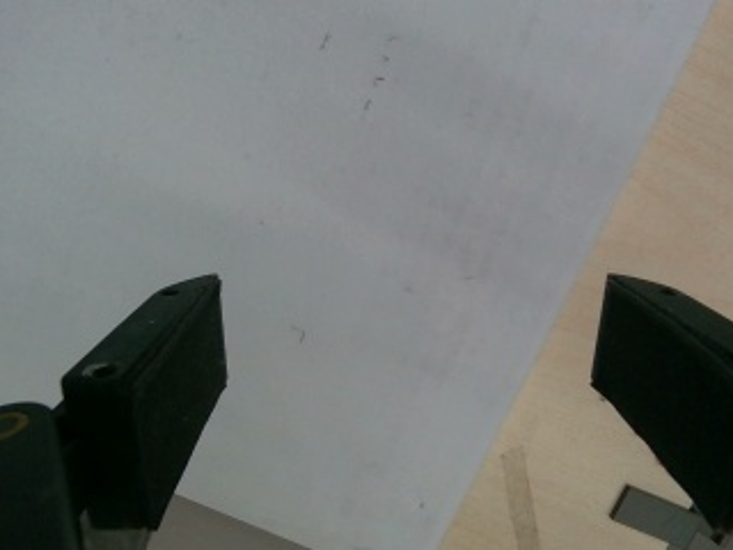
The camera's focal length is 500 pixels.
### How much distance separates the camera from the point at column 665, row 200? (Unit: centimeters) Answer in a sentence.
The camera is separated from the point at column 665, row 200 by 23.7cm.

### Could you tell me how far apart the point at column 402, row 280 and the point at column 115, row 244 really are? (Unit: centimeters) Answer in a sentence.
In the real scene, the point at column 402, row 280 and the point at column 115, row 244 are separated by 13.1cm, point to point.

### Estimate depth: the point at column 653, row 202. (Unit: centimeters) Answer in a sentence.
The distance from the camera to the point at column 653, row 202 is 23.7cm.

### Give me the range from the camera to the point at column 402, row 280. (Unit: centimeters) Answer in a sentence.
The point at column 402, row 280 sits 22.5cm from the camera.

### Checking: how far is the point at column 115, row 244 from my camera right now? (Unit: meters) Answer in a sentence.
From the viewpoint of this photo, the point at column 115, row 244 is 0.225m away.

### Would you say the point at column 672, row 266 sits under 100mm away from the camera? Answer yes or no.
no

